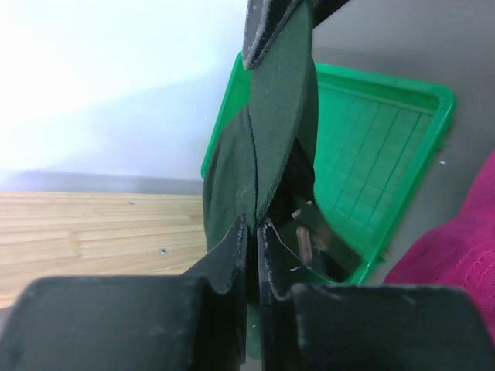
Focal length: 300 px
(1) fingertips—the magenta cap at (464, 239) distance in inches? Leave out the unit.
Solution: 4.1
